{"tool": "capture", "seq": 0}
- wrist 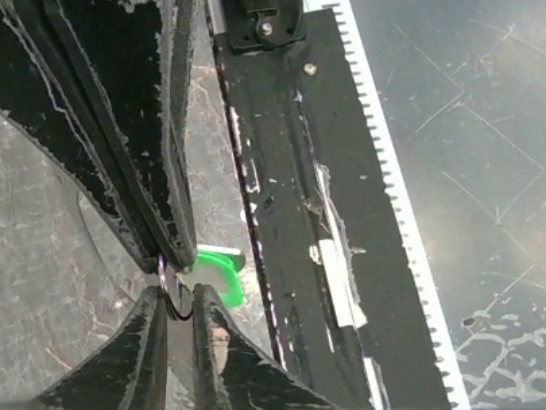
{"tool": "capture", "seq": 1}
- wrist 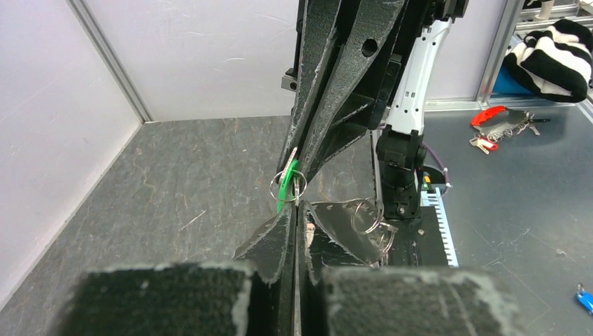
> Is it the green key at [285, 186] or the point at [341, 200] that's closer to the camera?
green key at [285, 186]
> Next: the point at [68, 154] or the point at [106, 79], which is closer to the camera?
point at [68, 154]
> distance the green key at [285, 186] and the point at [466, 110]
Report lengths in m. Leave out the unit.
0.801
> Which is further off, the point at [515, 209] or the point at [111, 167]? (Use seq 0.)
point at [515, 209]
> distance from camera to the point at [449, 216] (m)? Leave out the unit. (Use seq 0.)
0.490
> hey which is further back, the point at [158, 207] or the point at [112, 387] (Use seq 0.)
point at [158, 207]
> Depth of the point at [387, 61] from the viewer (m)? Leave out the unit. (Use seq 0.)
0.541
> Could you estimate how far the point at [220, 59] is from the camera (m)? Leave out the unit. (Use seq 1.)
0.825
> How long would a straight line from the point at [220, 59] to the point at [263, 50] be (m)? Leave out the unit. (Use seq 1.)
0.127
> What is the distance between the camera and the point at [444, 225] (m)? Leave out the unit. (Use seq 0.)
0.487
